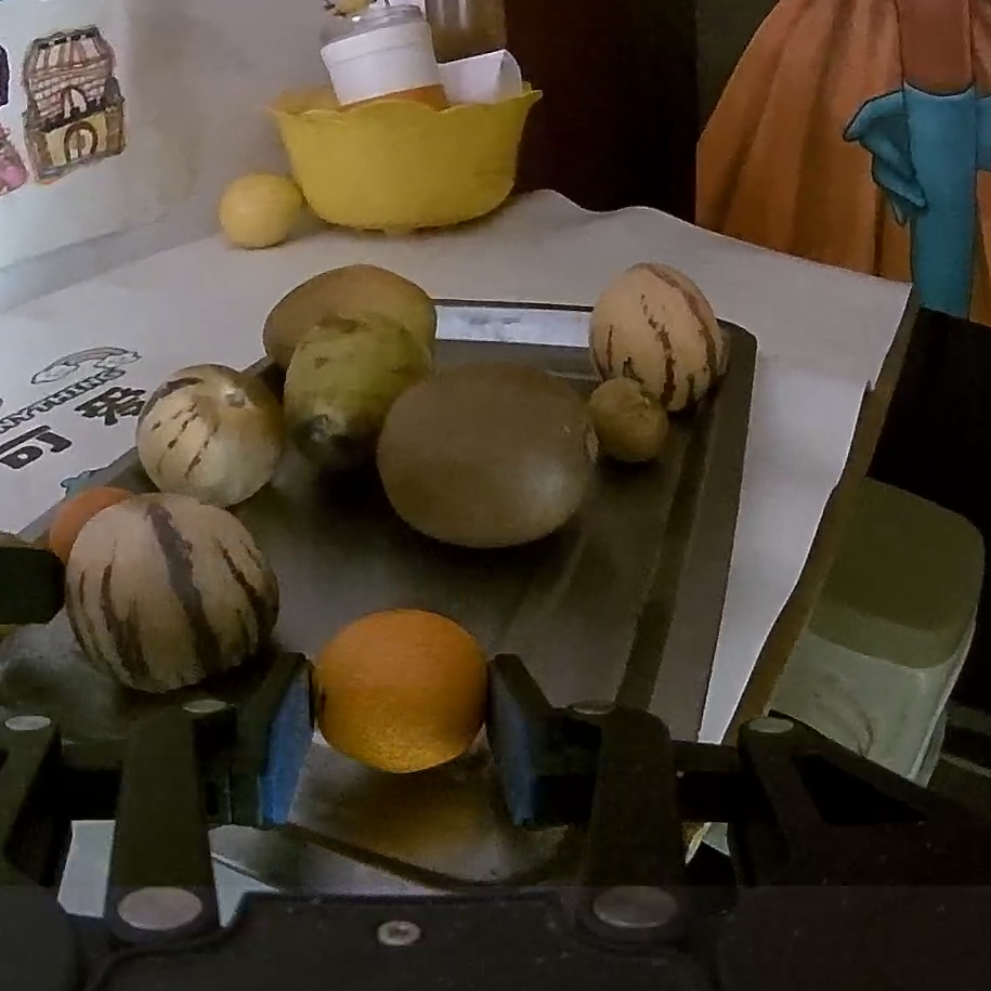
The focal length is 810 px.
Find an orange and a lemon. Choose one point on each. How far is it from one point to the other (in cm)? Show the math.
Orange: at (399, 679), depth: about 13.5 cm
Lemon: at (260, 205), depth: about 56.3 cm
Gap in the image plane: about 25.4 cm
Depth gap = 56.3 - 13.5 = 42.8 cm
Distance = sqrt(gap in the image plane^2 + depth gap^2) = sqrt(25.4^2 + 42.8^2) = 49.8 cm
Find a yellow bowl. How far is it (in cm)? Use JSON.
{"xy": [380, 166], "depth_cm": 53.1}
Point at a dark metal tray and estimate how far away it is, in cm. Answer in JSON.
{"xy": [609, 611], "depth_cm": 20.7}
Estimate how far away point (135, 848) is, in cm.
6.3
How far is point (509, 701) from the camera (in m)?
0.118
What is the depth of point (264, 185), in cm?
56.5
